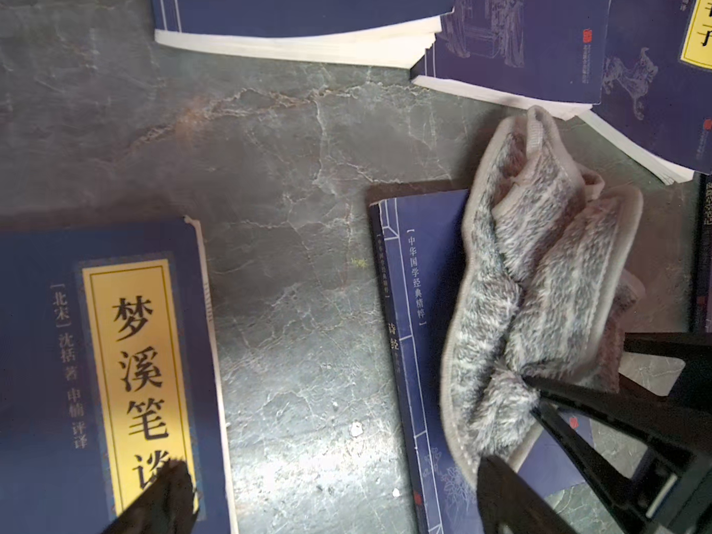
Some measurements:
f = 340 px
If you cut the photo in half but wanted to keep the part of the cloth at pixel (533, 294), which half would you keep, right or left? Answer in JSON.
Answer:
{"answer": "right"}
For someone facing the lens head-on, which arm, right or left, could reach the cloth at pixel (533, 294) without crossing their body? Answer in JSON.
Answer:
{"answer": "left"}
